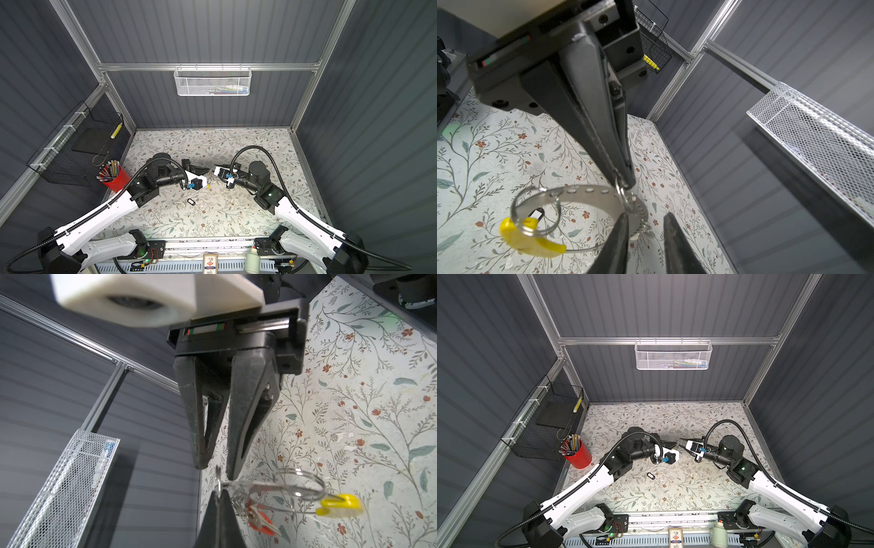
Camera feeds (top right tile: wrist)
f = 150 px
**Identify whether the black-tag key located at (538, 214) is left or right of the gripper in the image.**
left

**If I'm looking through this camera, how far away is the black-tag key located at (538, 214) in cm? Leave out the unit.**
30.8

